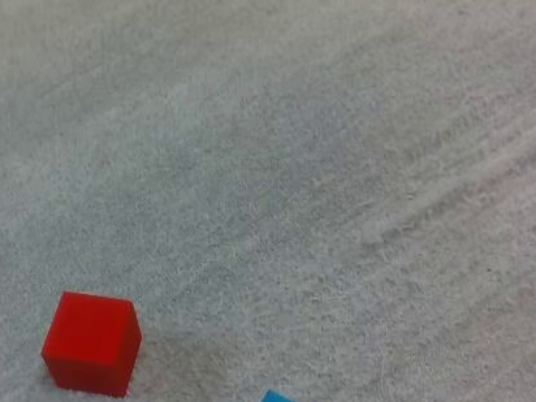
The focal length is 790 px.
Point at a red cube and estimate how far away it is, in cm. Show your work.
Location: (93, 340)
Opposite edges: (84, 390), (98, 297)
Span in the image = √((98 - 84)² + (390 - 297)²) = 94 px
True span ≈ 4.2 cm
Depth = focal length · true span / span in the image = 790 · 4.2 / 94 = 35.3 cm
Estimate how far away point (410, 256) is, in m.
0.407
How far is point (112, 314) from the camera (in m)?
0.348
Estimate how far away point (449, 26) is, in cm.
50.3
